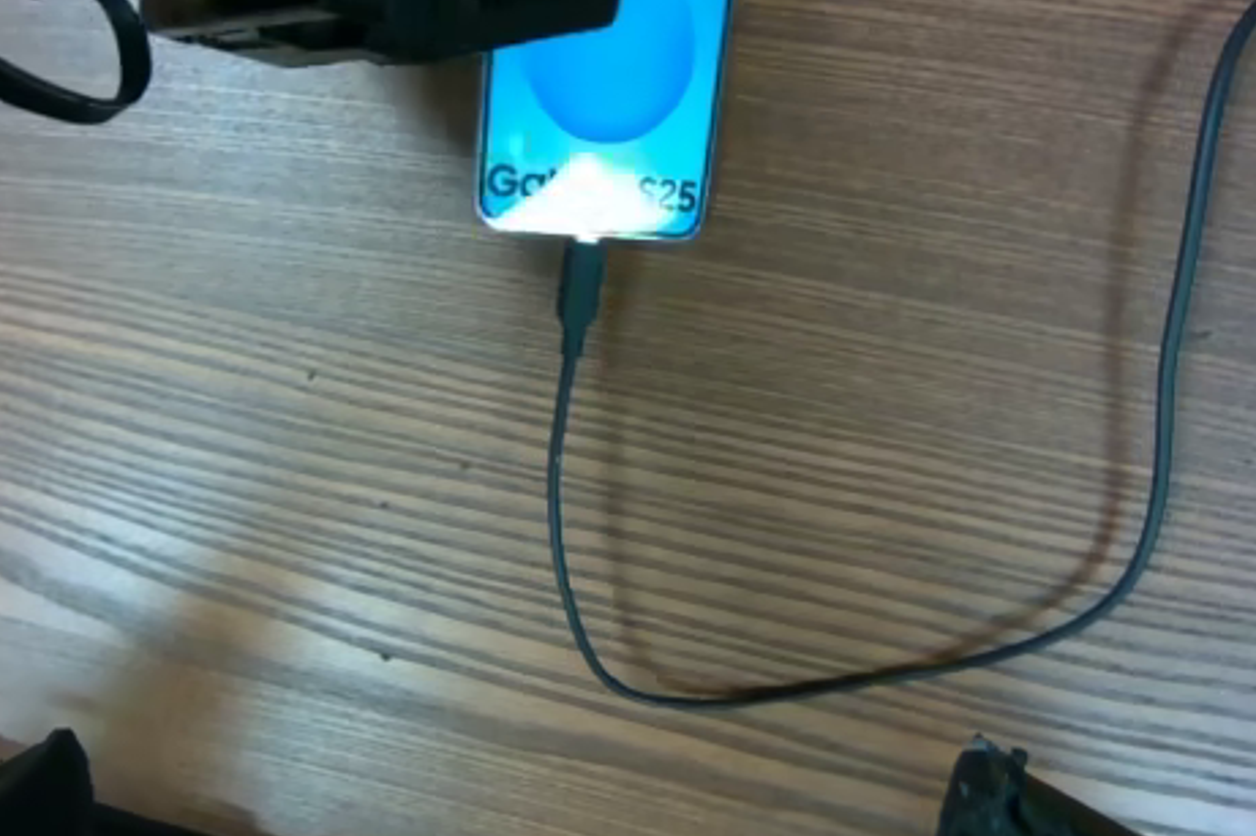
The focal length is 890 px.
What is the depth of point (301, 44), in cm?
18.8
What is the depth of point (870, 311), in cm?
26.7
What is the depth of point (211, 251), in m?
0.312
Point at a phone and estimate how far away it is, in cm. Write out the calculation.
Position in the image: (600, 99)
Endpoints: (487, 93), (718, 114)
Size in pixels = √((718 - 487)² + (114 - 93)²) = 232 px
True size ≈ 6.9 cm
Depth = focal length · true size / size in pixels = 890 · 6.9 / 232 = 26.5 cm
